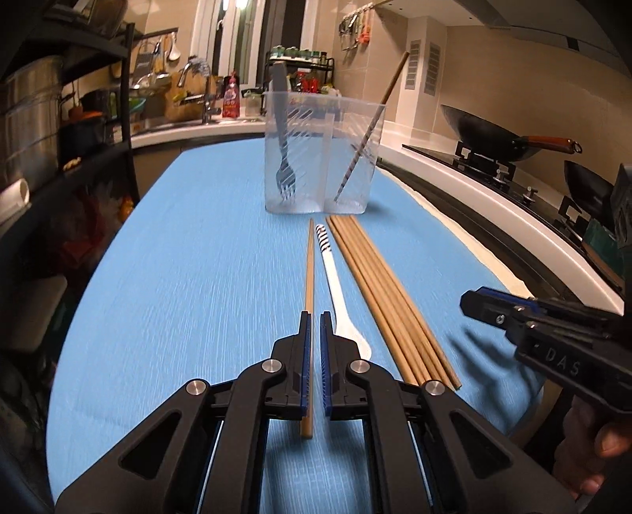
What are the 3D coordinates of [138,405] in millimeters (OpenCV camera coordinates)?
(-107, 89, 96)

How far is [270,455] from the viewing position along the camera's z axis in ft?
0.304

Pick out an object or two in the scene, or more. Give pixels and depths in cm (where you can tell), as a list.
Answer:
- single wooden chopstick (310,269): 21.8 cm
- blue mat (198,277): 19.7 cm
- dark shelf rack (98,163)
- clear two-compartment holder (312,190)
- black wok (486,135): 46.0 cm
- white spoon (336,285): 19.9 cm

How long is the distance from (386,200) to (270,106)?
0.239 metres

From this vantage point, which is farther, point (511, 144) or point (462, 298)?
point (511, 144)

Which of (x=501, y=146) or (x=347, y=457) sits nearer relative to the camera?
(x=347, y=457)

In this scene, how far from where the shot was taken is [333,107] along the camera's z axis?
243 mm

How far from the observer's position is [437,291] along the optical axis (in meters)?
0.211

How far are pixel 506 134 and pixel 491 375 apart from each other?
23.26 inches

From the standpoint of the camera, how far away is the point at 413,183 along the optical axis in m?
0.507

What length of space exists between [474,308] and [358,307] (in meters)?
0.091

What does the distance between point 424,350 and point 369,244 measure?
0.136m

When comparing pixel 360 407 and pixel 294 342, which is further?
pixel 294 342

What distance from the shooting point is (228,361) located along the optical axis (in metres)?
0.137

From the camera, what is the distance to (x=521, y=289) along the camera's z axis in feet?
0.730

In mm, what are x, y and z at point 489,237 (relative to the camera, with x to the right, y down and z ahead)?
(294, -33, 334)

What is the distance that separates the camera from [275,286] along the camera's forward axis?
0.200 metres

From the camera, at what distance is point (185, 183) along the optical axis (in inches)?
15.14
